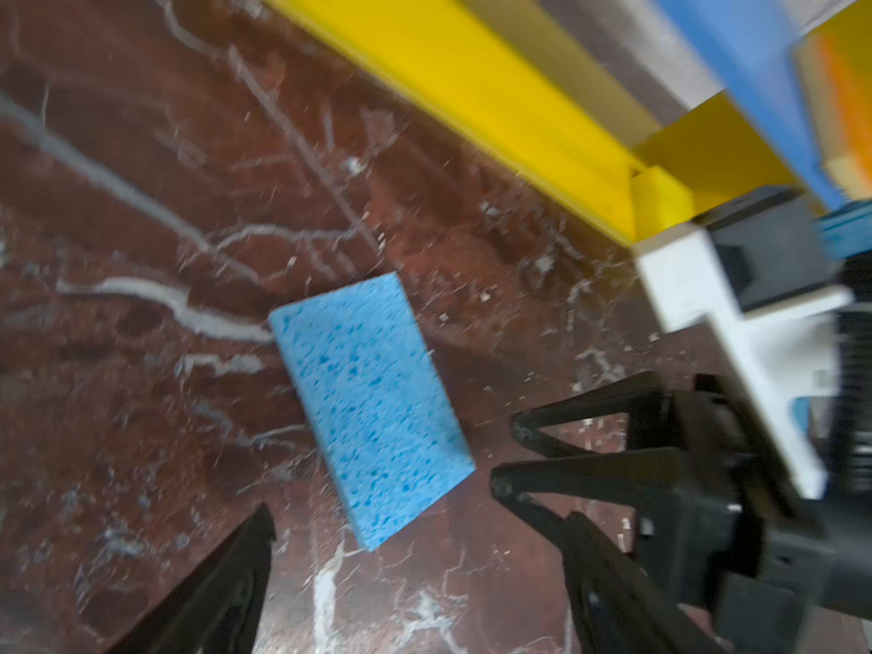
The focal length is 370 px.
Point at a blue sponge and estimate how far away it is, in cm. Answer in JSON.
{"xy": [383, 421], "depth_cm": 20.1}
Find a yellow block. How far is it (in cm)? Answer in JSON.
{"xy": [423, 44], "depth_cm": 28.4}
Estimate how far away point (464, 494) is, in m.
0.229
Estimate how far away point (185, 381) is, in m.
0.169
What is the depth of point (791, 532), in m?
0.106
